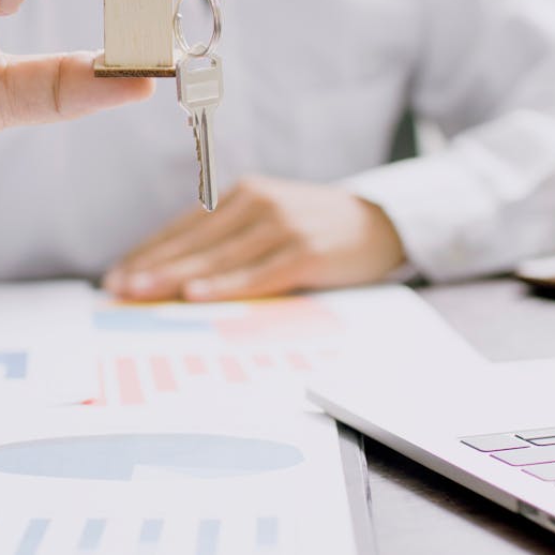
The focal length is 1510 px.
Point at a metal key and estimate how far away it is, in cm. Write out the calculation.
Pixel: (200, 113)
Edges: (197, 56), (210, 211)
Size in pixels = sqrt((210 - 197)**2 + (211 - 56)**2) = 156 px
True size ~ 5.1 cm
Depth = focal length * true size / size in pixels = 1510 * 5.1 / 156 = 49.4 cm
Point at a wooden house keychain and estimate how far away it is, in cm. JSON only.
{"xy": [160, 31], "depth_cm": 48.9}
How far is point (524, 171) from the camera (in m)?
0.807
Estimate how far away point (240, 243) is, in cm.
73.6
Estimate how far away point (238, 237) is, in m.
0.745
